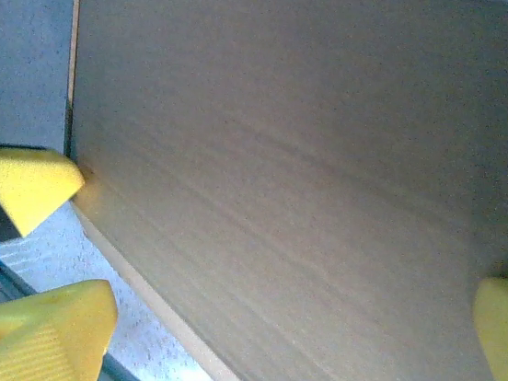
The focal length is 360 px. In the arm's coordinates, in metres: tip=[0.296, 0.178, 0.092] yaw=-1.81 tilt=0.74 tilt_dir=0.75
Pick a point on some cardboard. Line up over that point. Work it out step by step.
Cardboard: pixel (311, 155)
Going straight down, the gripper lands at: (346, 265)
Offset right in the image ~ -0.013 m
Offset up in the image ~ 0.035 m
Image right, in the arm's axes = (cos(yaw), sin(yaw)) = (cos(-1.81), sin(-1.81)) = (-0.237, -0.972)
Image up, in the arm's axes = (-sin(yaw), cos(yaw)) = (0.972, -0.237)
Move = offset right * image right + offset up * image up = -0.013 * (-0.237, -0.972) + 0.035 * (0.972, -0.237) = (0.037, 0.004) m
Target = tip + move = (0.296, 0.178) + (0.037, 0.004) = (0.333, 0.182) m
Distance to move = sqrt(0.037**2 + 0.004**2) = 0.037 m
Lined up before the move (within 0.02 m)? 0.037 >= 0.02, so no
